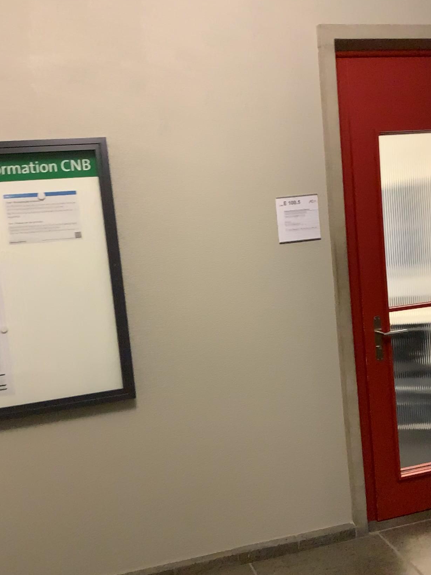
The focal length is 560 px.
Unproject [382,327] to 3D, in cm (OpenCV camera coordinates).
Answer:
(85, 20, 281)

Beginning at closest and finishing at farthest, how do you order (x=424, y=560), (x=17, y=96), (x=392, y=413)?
1. (x=17, y=96)
2. (x=424, y=560)
3. (x=392, y=413)

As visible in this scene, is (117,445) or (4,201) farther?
(117,445)

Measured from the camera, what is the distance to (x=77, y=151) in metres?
2.36

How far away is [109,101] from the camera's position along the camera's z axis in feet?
7.87

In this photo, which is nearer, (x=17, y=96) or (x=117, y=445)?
(x=17, y=96)

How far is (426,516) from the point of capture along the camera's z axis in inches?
112

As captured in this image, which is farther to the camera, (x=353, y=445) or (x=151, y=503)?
(x=353, y=445)

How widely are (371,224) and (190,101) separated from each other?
1.07 meters

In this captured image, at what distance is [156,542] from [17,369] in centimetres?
102

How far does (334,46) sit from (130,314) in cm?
159

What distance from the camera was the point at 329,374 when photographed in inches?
107

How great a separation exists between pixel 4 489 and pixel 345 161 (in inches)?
84.8

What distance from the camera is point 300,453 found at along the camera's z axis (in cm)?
269

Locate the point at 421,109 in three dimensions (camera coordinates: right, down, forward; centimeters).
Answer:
(104, -90, 280)

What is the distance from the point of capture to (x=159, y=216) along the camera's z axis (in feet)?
8.13

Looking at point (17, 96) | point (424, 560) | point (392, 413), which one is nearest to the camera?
point (17, 96)

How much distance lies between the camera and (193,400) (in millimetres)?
2556

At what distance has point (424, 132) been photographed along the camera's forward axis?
9.19 feet

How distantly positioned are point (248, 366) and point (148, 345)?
18.9 inches

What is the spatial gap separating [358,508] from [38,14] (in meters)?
2.67

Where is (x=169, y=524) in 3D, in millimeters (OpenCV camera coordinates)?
(-211, 1091, 2561)

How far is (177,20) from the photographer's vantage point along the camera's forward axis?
2441 mm
